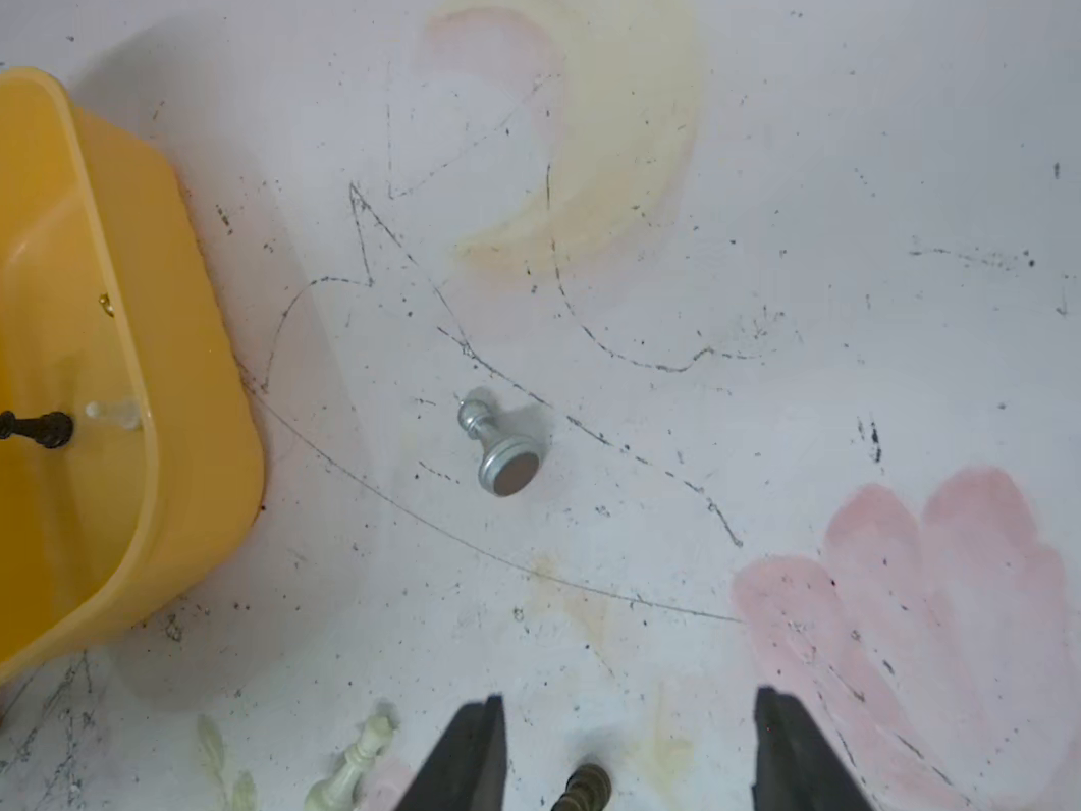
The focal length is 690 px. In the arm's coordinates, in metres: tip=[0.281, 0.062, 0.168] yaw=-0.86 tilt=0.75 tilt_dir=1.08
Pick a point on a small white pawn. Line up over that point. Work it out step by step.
Small white pawn: pixel (333, 795)
Going straight down, the gripper lands at: (765, 603)
Error right in the picture ≈ -0.168 m
Error up in the picture ≈ -0.073 m
Picture right, in the arm's axes = (cos(yaw), sin(yaw)) = (cos(-0.86), sin(-0.86)) = (0.652, -0.758)
Picture up, in the arm's axes = (-sin(yaw), cos(yaw)) = (0.758, 0.652)
Move = error right * picture right + error up * picture up = -0.168 * (0.652, -0.758) + (-0.073) * (0.758, 0.652) = (-0.165, 0.080) m
New position = tip + move = (0.281, 0.062) + (-0.165, 0.080) = (0.116, 0.142) m
Distance to move = sqrt((-0.165)^2 + 0.080^2) = 0.183 m
Already lined up (within 0.02 m)? 0.183 >= 0.02, so no
